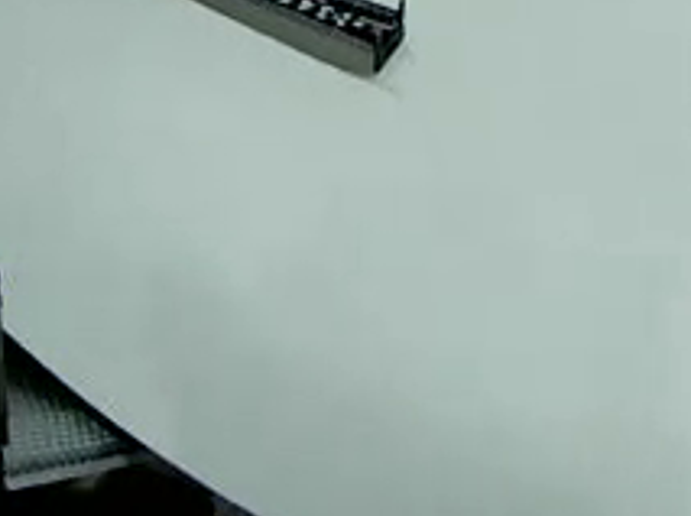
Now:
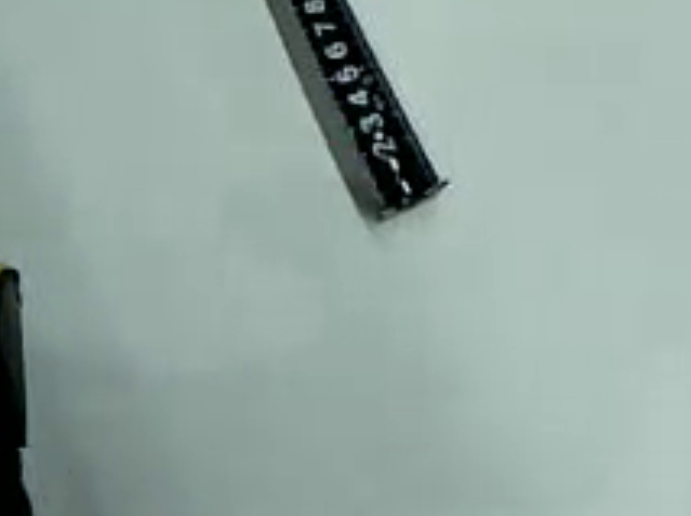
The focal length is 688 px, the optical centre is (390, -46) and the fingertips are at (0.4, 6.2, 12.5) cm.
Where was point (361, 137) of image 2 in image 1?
[325, 23]
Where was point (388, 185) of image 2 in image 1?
[369, 37]
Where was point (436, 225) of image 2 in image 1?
[418, 56]
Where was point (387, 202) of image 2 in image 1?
[371, 45]
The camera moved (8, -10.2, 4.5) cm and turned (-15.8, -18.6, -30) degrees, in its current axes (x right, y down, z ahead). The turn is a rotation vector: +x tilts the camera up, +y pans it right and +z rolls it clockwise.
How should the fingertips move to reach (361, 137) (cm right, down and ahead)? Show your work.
In image 1: (325, 23)
Lens distortion: small
Corrected for the turn = (325, 23) rotated by (15.8, 18.6, 30) degrees = (567, -145)
Parallax in y = -145 - 137 = -282 px
Pixels from centre = -145 - (-46) = -99 px
Depth = (focal length · move down - pixels from centre · move ahead) / parallax = (688 · (-10.2) - (-99) · 4.5) / (-282) = (-7017.6 - (-445.5)) / (-282) = -6572.1 / (-282) = 23.3 cm
Right of the camera ≈ -1.0 cm
Down from the camera ≈ 6.4 cm
From the fingertips = (right, down, depth) - fingertips = (-1.0, 6.4, 23.3) - (0.4, 6.2, 12.5) = (-1.4, 0.2, 10.8) cm
Is that point where the fingertips would close? no
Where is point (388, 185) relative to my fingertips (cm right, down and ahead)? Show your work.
In image 1: (369, 37)
Lens distortion: small
Corrected for the turn = (369, 37) rotated by (15.8, 18.6, 30) degrees = (599, -110)
Parallax in y = -110 - 185 = -295 px
Pixels from centre = -110 - (-46) = -64 px
Depth = (focal length · move down - pixels from centre · move ahead) / parallax = (688 · (-10.2) - (-64) · 4.5) / (-295) = (-7017.6 - (-288)) / (-295) = -6729.6 / (-295) = 22.8 cm
Right of the camera ≈ -0.1 cm
Down from the camera ≈ 7.9 cm
From the fingertips = (right, down, depth) - fingertips = (-0.1, 7.9, 22.8) - (0.4, 6.2, 12.5) = (-0.5, 1.7, 10.3) cm
Is that point where the fingertips would close? no
